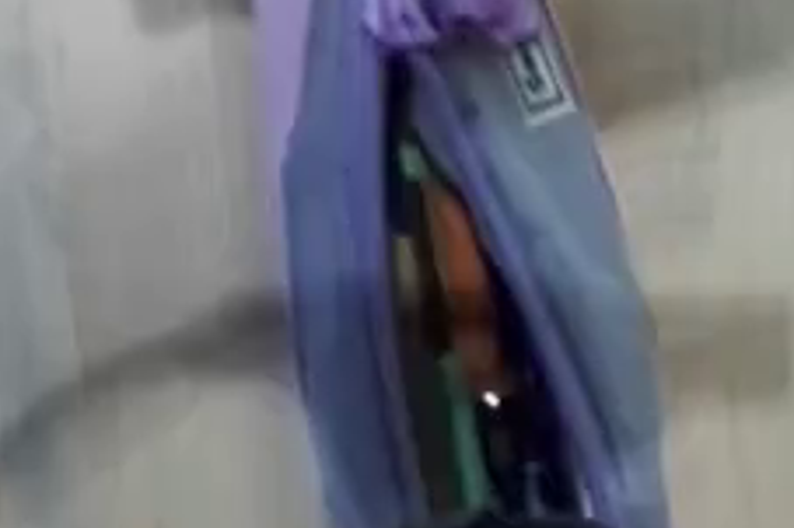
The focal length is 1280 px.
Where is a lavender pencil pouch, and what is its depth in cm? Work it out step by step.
Position in the image: (470, 323)
Edges: (277, 240), (603, 177)
Size in the image = √((603 - 277)² + (240 - 177)²) = 332 px
Actual size ≈ 8.0 cm
Distance from the camera = focal length × actual size / size in the image = 1280 × 8.0 / 332 = 30.8 cm
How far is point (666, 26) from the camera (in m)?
0.355
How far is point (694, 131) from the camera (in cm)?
36.1
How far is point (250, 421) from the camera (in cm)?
36.2
